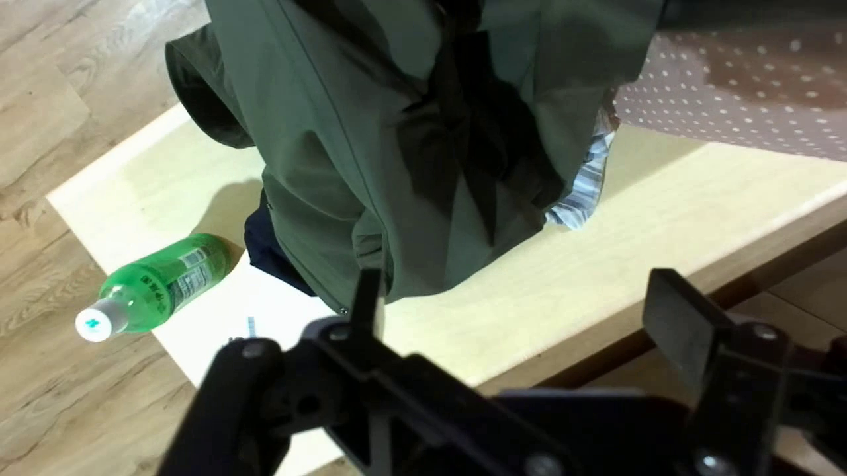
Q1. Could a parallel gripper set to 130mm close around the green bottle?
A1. Yes.

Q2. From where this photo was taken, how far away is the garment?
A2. Roughly 295mm.

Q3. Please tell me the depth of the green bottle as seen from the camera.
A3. Roughly 468mm.

